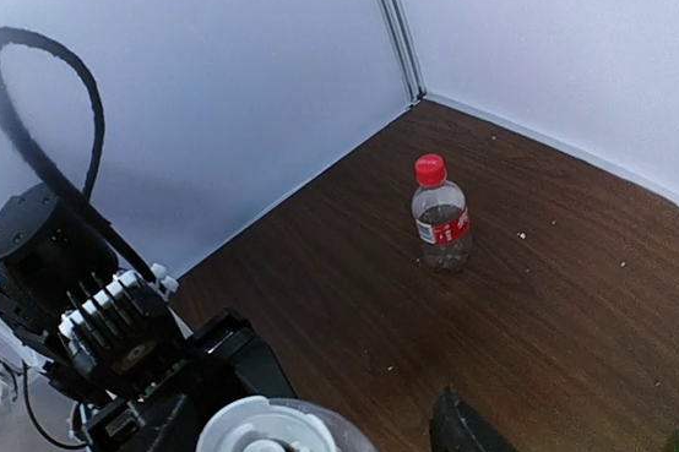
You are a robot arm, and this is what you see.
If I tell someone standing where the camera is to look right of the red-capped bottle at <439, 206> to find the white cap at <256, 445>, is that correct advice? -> no
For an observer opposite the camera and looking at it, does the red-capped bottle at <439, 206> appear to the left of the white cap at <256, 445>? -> yes
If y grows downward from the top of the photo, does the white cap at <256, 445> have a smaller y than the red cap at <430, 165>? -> no
